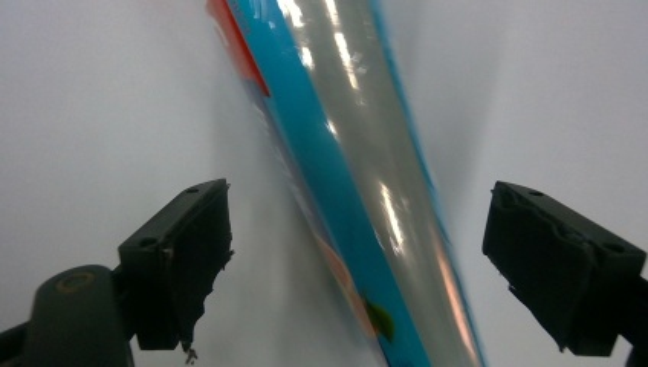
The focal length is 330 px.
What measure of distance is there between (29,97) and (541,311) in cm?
18.7

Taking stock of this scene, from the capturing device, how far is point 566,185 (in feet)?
0.740

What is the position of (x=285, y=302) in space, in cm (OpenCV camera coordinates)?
(-2.2, 6.8, 19.0)

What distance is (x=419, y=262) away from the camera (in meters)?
0.123

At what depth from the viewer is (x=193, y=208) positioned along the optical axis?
3.10 inches

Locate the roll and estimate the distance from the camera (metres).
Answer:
(359, 190), 0.111 metres

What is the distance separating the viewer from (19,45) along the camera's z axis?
12.5cm

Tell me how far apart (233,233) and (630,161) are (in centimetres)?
27.7

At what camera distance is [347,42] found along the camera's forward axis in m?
0.097

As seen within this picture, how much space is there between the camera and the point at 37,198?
14.1 centimetres

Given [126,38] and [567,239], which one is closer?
[567,239]

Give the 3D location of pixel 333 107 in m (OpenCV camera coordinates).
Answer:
(0.003, -0.023, 0.101)

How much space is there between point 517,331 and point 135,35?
311 millimetres

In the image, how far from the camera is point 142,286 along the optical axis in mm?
66

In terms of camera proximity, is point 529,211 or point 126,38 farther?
point 126,38

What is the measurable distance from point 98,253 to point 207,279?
0.345 feet

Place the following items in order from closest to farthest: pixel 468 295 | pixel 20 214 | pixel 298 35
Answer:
pixel 298 35
pixel 20 214
pixel 468 295

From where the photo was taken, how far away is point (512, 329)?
25.3cm
